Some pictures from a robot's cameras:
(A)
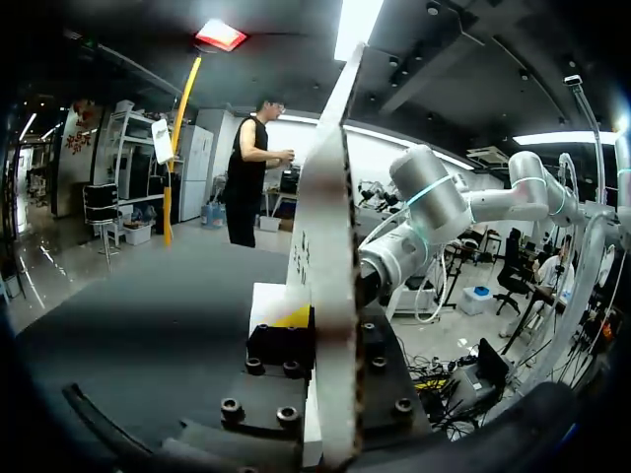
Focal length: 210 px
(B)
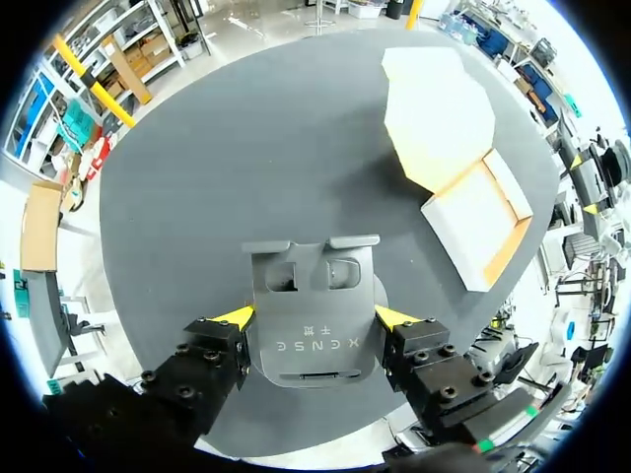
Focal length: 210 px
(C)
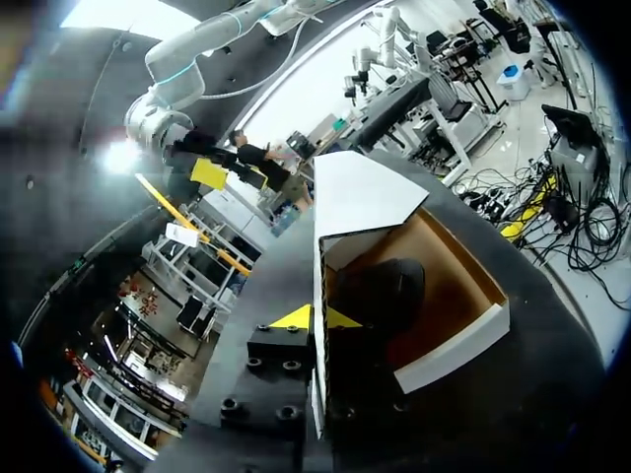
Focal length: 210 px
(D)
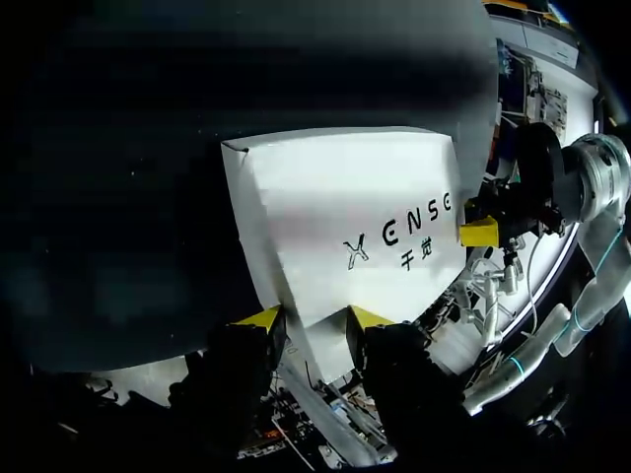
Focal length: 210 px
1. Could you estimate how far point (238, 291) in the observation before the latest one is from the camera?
3.12 metres.
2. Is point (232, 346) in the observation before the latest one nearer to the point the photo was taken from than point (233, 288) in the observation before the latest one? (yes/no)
Yes.
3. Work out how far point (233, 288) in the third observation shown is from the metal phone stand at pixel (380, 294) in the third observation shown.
3.38 metres.
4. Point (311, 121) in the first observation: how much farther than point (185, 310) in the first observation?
4.05 metres.
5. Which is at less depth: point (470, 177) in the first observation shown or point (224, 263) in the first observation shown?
Point (224, 263) in the first observation shown.
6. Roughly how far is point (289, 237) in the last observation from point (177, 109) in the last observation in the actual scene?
0.09 metres.
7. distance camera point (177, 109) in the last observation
0.08 metres.
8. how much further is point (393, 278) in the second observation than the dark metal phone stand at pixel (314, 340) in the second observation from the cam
0.15 metres.
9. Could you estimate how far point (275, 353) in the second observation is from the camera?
0.09 metres.
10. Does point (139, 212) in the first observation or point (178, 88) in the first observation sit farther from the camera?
Point (178, 88) in the first observation.
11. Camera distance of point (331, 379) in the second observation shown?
0.09 metres.
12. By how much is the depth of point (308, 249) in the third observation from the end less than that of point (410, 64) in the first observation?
2.04 metres.
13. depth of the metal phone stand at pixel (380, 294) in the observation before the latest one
0.18 metres.
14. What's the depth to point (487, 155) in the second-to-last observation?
1.13 metres.
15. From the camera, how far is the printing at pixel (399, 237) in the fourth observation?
0.13 metres.
